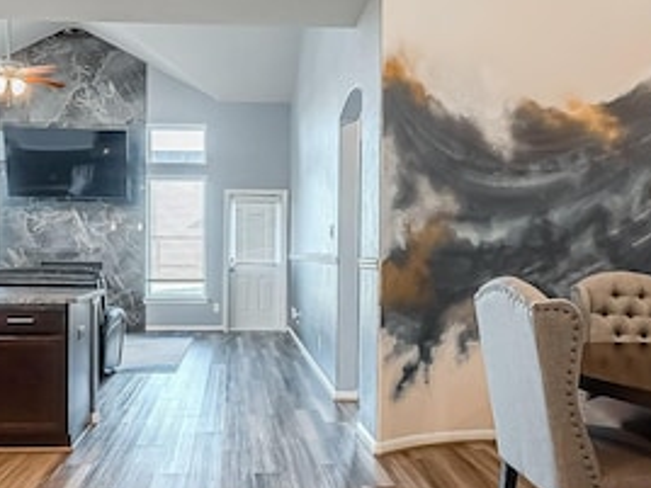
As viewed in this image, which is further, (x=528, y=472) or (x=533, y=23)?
(x=533, y=23)

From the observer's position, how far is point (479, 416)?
14.1ft

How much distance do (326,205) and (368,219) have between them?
5.92 ft

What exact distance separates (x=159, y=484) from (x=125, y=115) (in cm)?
736

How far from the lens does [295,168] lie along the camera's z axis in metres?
9.07

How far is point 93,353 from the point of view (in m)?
4.59

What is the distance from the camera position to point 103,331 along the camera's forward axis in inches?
216

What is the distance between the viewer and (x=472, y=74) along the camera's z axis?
4272 mm

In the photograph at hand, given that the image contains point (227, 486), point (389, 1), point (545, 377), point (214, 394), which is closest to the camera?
point (545, 377)

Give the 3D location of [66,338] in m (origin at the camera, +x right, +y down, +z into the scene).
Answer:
(-1.53, 0.56, 3.74)

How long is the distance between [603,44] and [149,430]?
3772 millimetres

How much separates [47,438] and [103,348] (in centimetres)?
180

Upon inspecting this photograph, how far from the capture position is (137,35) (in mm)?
8451

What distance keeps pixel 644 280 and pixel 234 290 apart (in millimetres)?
6688

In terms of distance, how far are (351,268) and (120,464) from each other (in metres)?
2.47

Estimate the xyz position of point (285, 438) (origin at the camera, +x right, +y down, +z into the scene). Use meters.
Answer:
(-0.27, 1.23, 4.17)

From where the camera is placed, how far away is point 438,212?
4.22 metres

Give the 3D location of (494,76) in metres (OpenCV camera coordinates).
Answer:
(1.02, -1.04, 4.30)

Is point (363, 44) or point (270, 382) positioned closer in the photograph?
point (363, 44)

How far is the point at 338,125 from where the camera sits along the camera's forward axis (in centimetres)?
550

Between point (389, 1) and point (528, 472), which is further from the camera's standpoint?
point (389, 1)

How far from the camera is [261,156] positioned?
974cm

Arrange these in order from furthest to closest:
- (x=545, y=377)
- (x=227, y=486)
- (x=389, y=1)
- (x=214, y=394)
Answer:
(x=214, y=394) → (x=389, y=1) → (x=227, y=486) → (x=545, y=377)
